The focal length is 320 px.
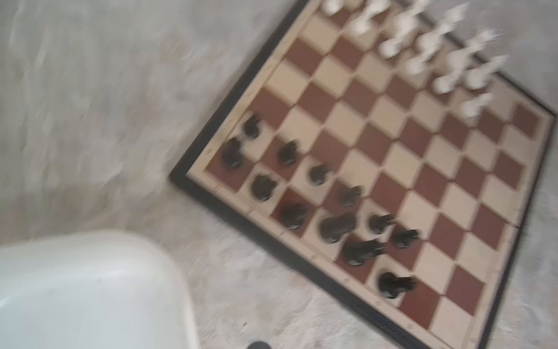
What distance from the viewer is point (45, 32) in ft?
0.91

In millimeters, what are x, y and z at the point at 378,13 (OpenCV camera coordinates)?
(98, -148, 353)

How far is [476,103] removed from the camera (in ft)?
1.14

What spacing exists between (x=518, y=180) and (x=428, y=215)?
0.363ft

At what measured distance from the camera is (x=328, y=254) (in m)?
0.26

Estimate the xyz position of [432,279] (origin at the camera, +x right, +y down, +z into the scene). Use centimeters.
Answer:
(12.8, 8.5, 27.6)

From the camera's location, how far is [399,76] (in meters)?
0.34

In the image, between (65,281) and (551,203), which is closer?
(65,281)

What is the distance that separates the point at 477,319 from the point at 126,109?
1.116 feet

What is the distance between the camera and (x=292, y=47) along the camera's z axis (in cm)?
31.4

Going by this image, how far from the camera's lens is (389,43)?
0.34 metres

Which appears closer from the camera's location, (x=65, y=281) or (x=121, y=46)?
(x=65, y=281)

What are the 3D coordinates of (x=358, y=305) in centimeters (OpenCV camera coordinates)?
(6.2, 9.8, 25.3)

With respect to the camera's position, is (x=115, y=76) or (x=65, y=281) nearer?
(x=65, y=281)

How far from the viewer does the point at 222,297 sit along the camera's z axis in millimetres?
243

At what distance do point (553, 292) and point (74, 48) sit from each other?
0.49m

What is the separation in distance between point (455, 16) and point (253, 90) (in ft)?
0.81

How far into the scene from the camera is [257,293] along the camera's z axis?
25.1 centimetres

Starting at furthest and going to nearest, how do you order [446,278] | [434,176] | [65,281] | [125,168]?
[434,176]
[446,278]
[125,168]
[65,281]

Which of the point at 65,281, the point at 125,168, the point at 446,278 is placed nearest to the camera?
the point at 65,281

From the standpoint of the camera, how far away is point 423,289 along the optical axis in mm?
271

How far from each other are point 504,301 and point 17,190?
42.7 centimetres

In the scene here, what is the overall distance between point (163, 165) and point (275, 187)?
9.5 cm
